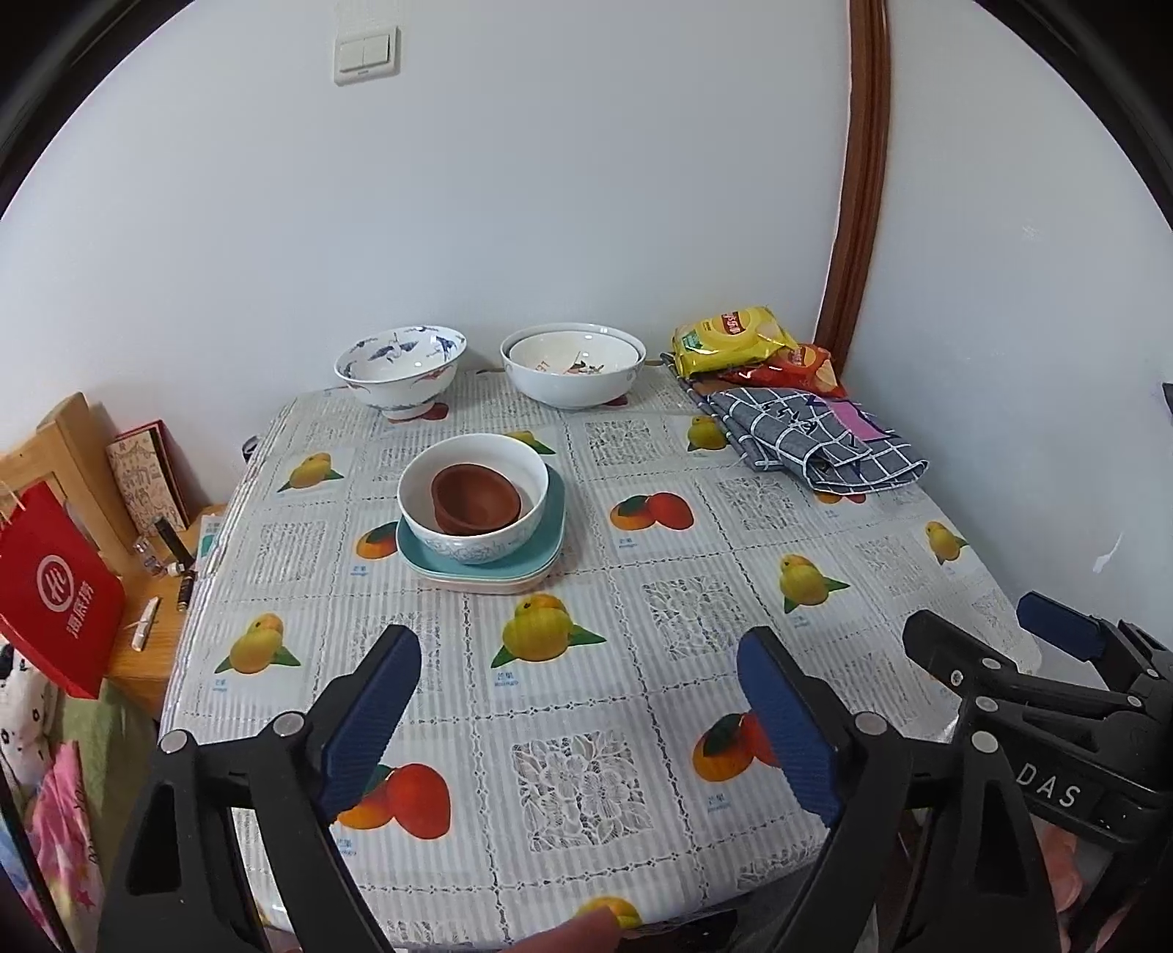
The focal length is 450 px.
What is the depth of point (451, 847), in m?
0.21
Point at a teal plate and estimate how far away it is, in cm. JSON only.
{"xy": [543, 544], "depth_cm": 35.8}
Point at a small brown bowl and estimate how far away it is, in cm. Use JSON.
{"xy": [474, 501], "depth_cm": 35.9}
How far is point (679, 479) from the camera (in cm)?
48.2
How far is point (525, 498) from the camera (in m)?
0.38
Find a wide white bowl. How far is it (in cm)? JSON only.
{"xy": [495, 451], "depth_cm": 38.9}
